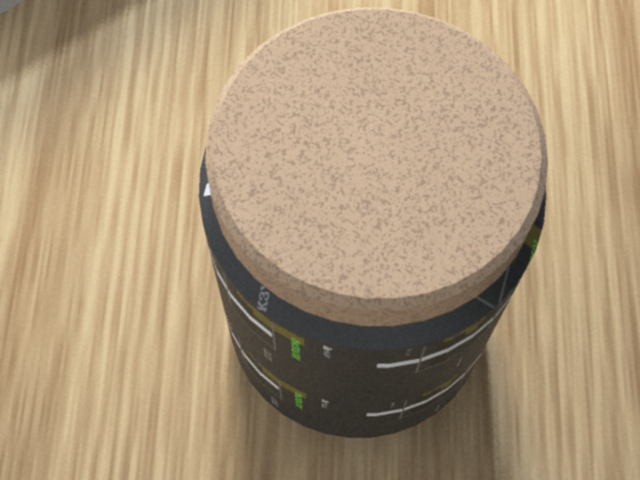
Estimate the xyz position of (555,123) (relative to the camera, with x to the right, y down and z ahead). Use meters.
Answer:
(0.089, -0.044, 0.376)

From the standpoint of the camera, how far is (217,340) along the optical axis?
34.2 cm

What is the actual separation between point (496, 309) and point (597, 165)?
14.6cm

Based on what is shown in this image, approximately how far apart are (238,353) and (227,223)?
10.0cm

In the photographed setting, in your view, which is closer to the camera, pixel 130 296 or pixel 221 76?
pixel 130 296

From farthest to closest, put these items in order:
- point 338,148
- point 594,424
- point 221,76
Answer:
point 221,76 → point 594,424 → point 338,148

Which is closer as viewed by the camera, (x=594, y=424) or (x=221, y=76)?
(x=594, y=424)

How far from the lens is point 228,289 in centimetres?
25.2

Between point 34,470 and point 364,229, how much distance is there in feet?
0.54

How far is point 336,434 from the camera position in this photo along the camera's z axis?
1.054 ft

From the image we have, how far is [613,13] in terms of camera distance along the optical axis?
1.300ft

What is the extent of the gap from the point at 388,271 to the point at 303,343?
0.03 metres

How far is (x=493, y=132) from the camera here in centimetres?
23.4

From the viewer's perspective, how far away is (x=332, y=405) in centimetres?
28.7

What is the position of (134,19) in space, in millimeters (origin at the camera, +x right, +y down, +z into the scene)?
(-73, -87, 394)

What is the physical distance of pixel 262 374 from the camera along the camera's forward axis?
297mm

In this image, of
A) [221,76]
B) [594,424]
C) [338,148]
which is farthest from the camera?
[221,76]

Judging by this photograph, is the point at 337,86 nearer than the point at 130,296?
Yes

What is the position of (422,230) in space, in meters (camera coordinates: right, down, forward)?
(0.023, -0.002, 0.224)

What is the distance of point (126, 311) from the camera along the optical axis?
1.135 feet

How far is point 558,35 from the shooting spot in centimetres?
39.2

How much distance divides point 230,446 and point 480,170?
0.475 feet
